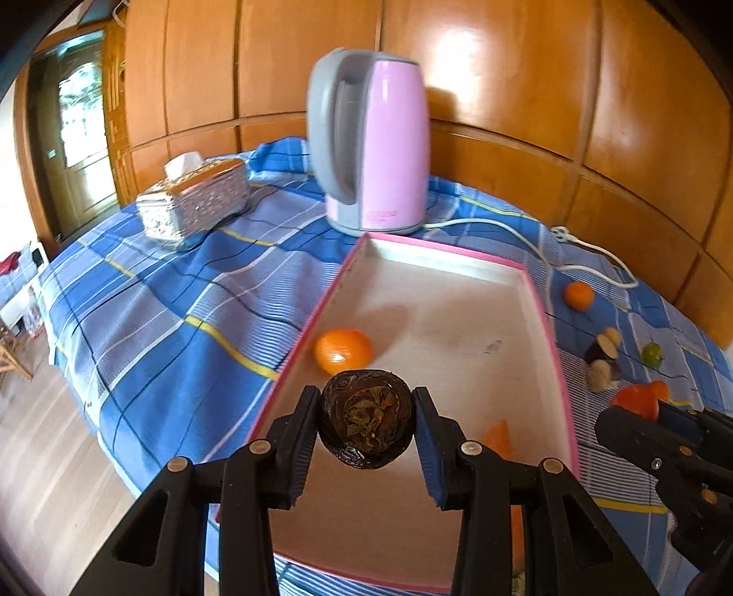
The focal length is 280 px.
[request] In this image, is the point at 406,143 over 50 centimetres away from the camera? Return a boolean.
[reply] False
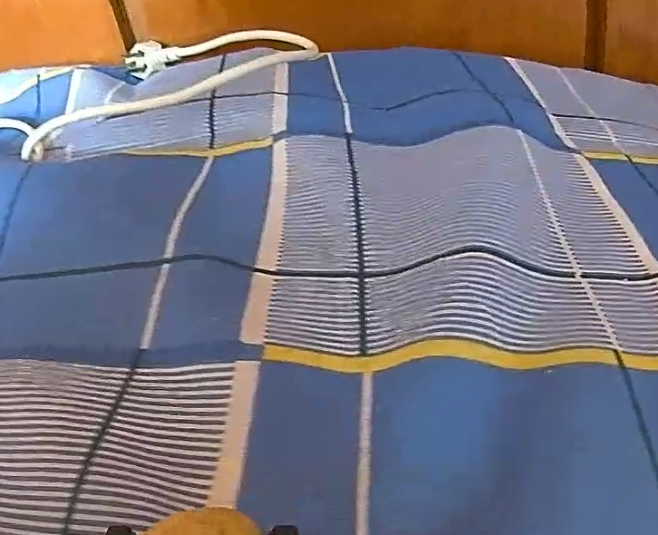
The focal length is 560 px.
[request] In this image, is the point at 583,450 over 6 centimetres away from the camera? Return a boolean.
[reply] True
